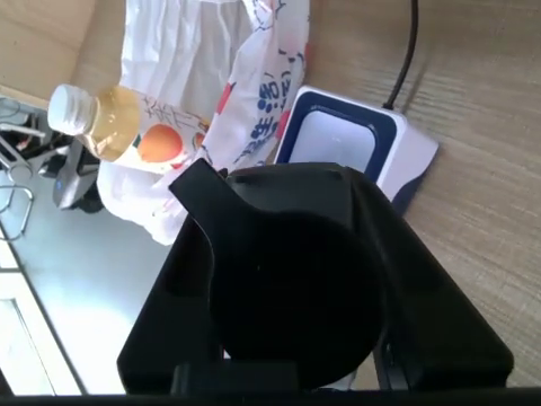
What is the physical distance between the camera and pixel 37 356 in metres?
2.028

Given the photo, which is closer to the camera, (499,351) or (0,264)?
(499,351)

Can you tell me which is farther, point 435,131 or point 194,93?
point 194,93

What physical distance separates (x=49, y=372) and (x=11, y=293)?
0.843 m

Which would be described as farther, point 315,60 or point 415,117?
point 315,60

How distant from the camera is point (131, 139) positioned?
31.6 centimetres

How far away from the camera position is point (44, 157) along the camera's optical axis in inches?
73.39

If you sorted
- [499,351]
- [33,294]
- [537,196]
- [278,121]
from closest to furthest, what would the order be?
[499,351]
[537,196]
[278,121]
[33,294]

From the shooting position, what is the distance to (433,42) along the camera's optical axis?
11.46 inches

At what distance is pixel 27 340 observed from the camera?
2.140 m

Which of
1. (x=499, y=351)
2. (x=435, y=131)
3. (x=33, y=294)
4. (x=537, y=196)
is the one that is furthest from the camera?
(x=33, y=294)

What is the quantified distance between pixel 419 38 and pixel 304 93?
0.108 metres

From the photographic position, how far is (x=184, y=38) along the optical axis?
1.476 ft

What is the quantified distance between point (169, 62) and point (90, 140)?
0.642 ft

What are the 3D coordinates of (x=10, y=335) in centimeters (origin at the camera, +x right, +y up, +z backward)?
(-167.5, -85.4, -230.5)

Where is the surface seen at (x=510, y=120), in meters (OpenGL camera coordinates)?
(0.157, 0.055, -0.250)

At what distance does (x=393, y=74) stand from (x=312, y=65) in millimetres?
85

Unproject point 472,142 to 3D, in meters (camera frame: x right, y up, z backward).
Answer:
(0.139, 0.042, -0.261)

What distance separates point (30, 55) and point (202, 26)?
43.1cm

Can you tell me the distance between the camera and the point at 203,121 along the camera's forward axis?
38.7cm

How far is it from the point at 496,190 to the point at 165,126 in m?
0.267

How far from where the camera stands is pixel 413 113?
29.1 centimetres

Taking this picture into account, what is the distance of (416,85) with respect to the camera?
11.53 inches
